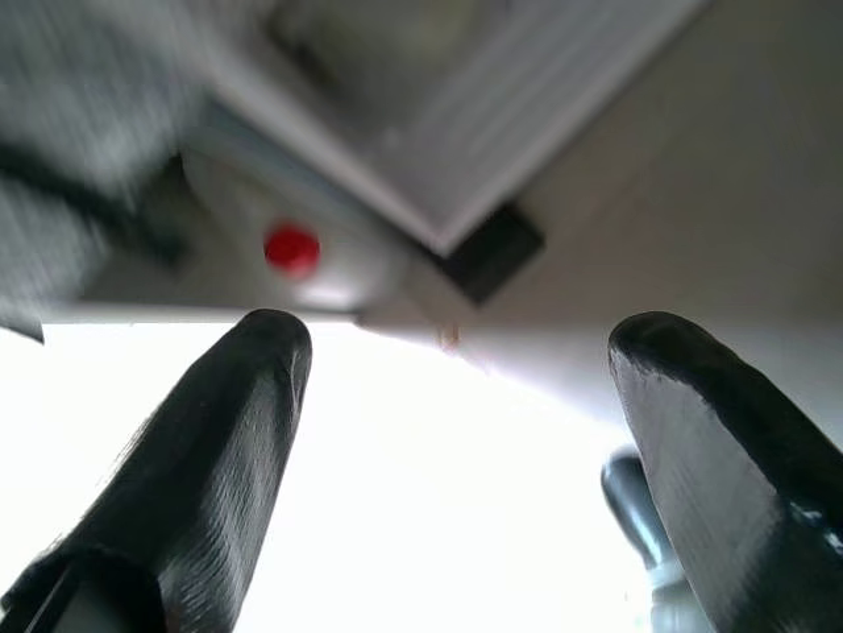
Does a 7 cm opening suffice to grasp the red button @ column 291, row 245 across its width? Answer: Yes
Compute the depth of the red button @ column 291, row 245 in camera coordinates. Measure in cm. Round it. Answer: Approximately 43 cm
